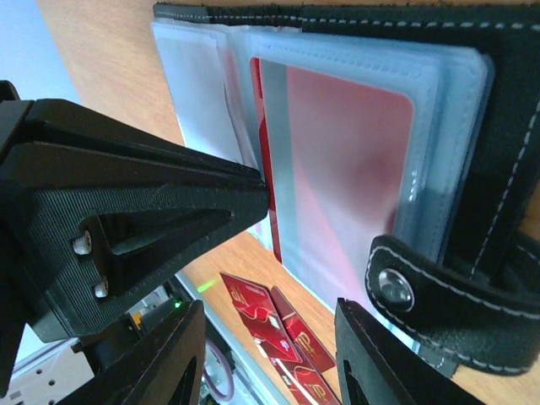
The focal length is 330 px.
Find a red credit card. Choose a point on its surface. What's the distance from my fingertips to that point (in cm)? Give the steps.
Where the fingertips would meet: at (269, 317), depth ≈ 9.5 cm
Red credit card: at (299, 331), depth ≈ 19.4 cm
Ahead = object depth - fingertip depth = 19.4 - 9.5 = 9.9 cm
Right of the fingertips ≈ 1.8 cm
Down from the fingertips ≈ 4.3 cm
Distance = √(ahead² + right² + down²) = √(9.9² + 1.8² + 4.3²) = 10.9 cm
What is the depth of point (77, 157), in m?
0.091
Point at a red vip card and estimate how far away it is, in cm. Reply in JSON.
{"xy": [308, 387], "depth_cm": 22.8}
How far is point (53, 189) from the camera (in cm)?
8.0
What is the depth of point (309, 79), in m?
0.081
